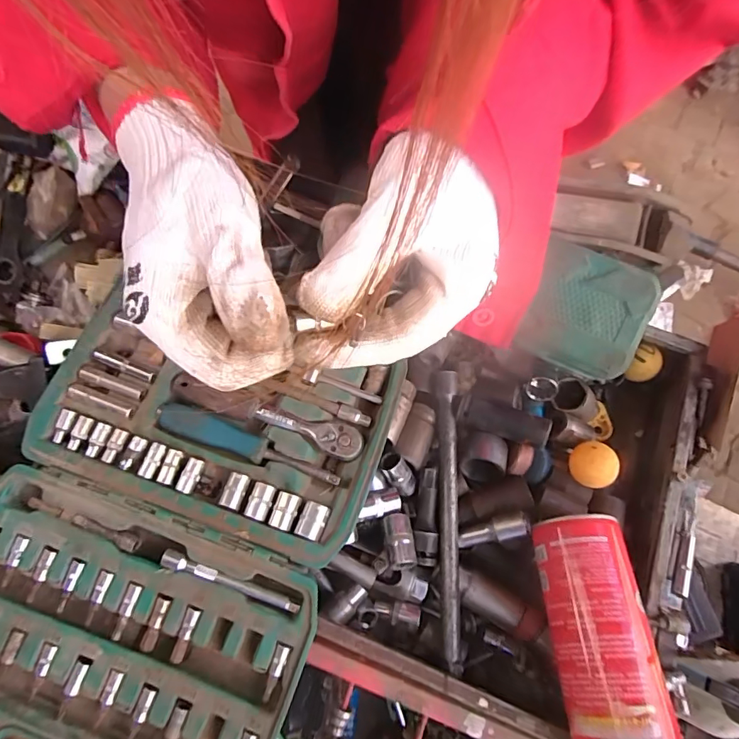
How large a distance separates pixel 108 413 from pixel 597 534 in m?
0.375

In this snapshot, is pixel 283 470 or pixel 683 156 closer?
pixel 283 470

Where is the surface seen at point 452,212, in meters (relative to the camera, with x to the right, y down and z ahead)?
(0.038, -0.071, 0.216)

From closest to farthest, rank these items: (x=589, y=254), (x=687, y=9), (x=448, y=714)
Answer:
(x=687, y=9) → (x=448, y=714) → (x=589, y=254)

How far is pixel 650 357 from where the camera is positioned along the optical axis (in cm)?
45.3

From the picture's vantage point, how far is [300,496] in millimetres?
352

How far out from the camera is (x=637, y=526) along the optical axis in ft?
1.440

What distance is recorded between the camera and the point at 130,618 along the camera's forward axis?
1.073ft

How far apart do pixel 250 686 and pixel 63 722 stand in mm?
120

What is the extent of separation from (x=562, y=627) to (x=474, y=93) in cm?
33.9

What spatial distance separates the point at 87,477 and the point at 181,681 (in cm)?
15.1

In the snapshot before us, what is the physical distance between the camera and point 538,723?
0.335m

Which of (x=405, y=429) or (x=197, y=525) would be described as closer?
(x=197, y=525)

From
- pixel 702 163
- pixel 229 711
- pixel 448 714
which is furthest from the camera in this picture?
pixel 702 163

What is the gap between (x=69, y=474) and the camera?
1.097 feet

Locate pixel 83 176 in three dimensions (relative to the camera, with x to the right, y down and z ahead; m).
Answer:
(-0.281, -0.190, 0.471)

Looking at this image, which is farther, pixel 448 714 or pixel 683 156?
pixel 683 156

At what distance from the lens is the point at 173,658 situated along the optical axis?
323mm

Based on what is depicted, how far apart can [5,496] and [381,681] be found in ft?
0.982

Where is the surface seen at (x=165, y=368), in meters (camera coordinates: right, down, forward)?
(-0.161, -0.001, 0.378)

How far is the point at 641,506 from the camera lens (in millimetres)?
445

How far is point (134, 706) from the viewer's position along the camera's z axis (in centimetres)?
31.4

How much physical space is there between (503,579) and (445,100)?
0.356 m
